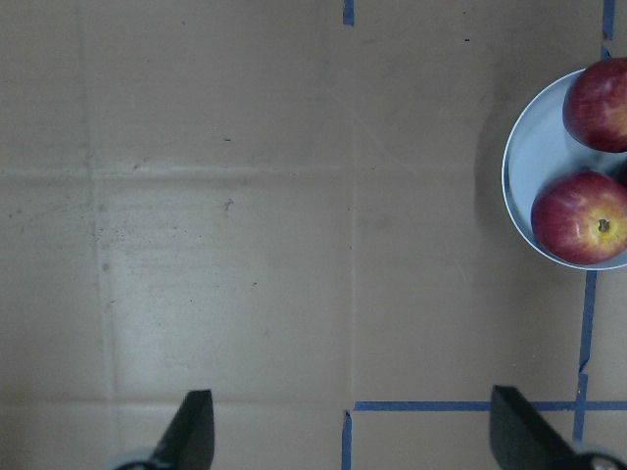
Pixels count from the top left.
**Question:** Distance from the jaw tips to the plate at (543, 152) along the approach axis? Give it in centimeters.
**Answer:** roughly 27.6 cm

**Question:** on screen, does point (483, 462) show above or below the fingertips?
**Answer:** below

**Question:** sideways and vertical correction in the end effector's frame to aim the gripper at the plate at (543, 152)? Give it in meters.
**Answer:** 0.197 m right, 0.108 m up

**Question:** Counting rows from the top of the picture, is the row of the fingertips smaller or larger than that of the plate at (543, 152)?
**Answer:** larger

